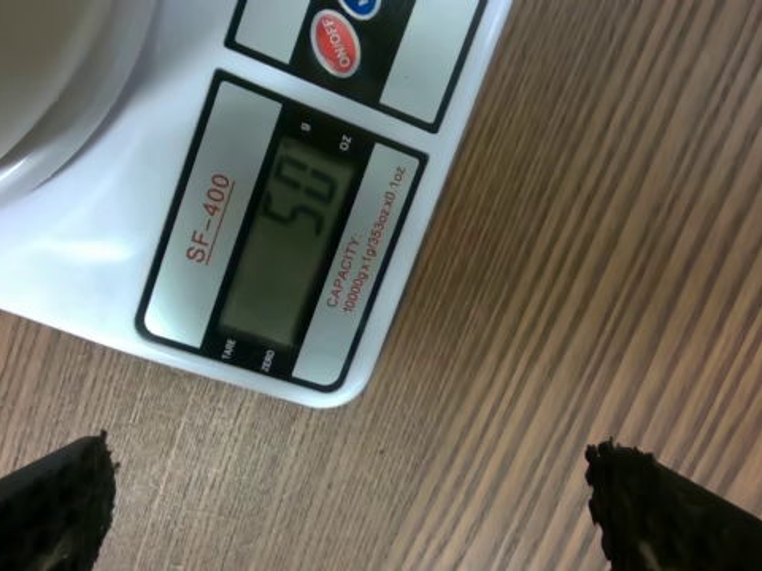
fingertips to the scale located at (x=210, y=246) along approach axis (cm):
4.8
the display located at (x=288, y=246) vertical offset from gripper line, gripper frame (cm; positive means up):
2.4
the scale located at (x=210, y=246) lateral displacement relative to the gripper (cm; positive means left):
3.7
the display located at (x=288, y=246) left/right of gripper:
left
axial distance tip to the display located at (x=288, y=246) (cm):
5.1
